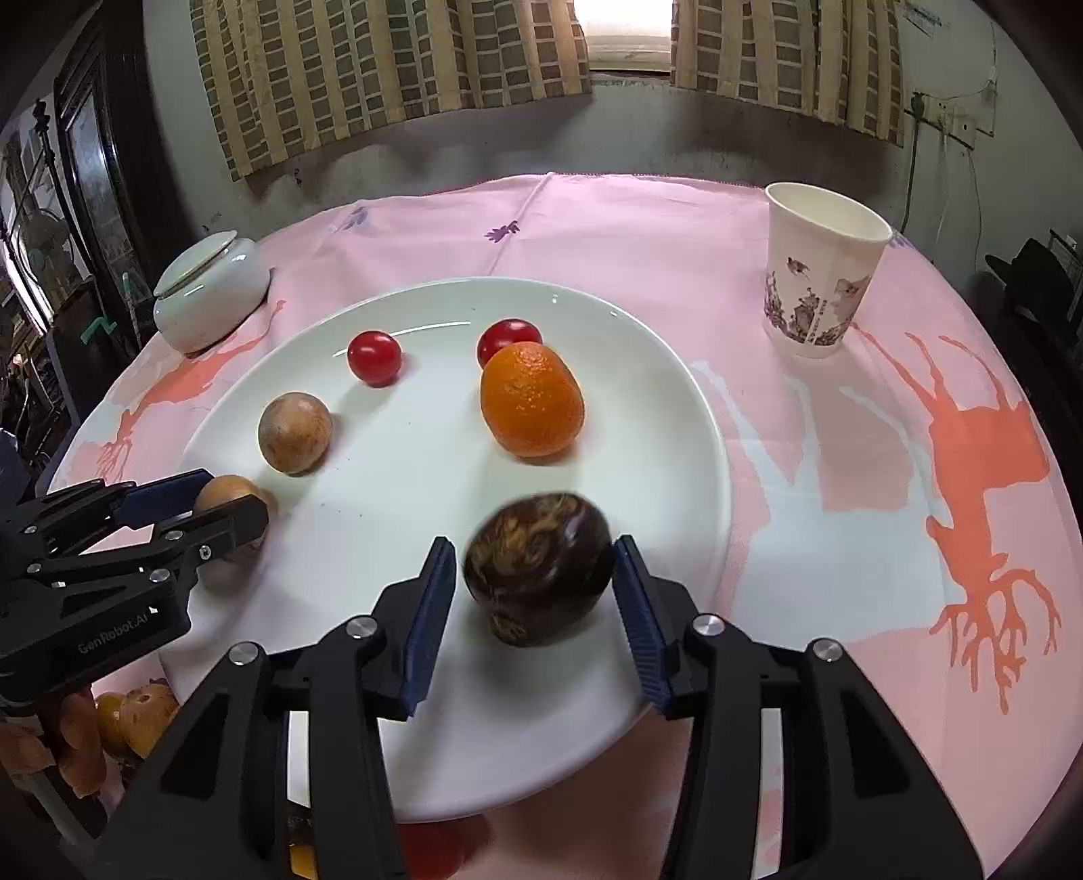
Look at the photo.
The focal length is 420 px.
Operator: At a 2.4 cm opening, is the dark purple fruit at 539,576 too wide for the gripper fingers?
Robot: Yes.
Operator: Against the dark purple fruit at 539,576, is the plate at 420,488 nearer to or farther from the camera? Reply closer or farther.
Robot: Farther.
